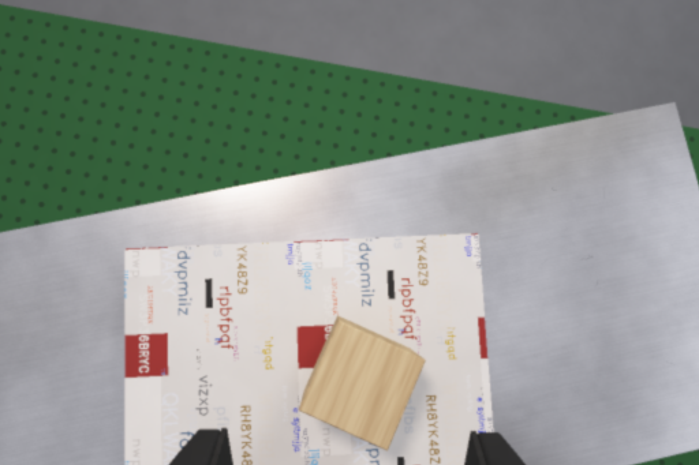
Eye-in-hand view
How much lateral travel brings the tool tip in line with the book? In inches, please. left 1.9 inches
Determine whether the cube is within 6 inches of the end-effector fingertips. yep
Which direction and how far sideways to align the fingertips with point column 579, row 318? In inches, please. right 5.9 inches
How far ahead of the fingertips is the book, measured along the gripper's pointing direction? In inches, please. about 5.1 inches
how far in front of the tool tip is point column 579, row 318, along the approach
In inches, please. about 6.1 inches
